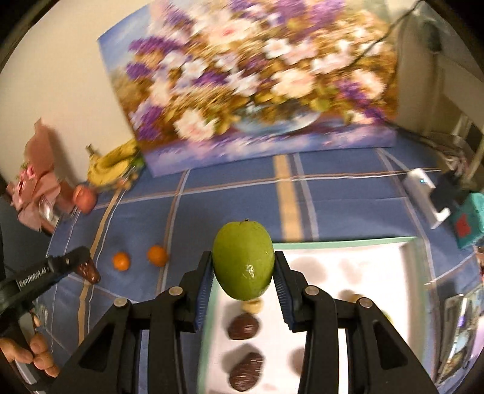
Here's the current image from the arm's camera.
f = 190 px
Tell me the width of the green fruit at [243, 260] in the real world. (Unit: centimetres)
About 3.6 centimetres, judging by the image.
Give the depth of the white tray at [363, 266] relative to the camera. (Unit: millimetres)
Maybe 207 millimetres.
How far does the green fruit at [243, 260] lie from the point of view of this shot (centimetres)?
Approximately 9.4 centimetres.
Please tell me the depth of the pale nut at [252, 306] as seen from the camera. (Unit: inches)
Depth: 7.8 inches.
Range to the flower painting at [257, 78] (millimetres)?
Roughly 264 millimetres.
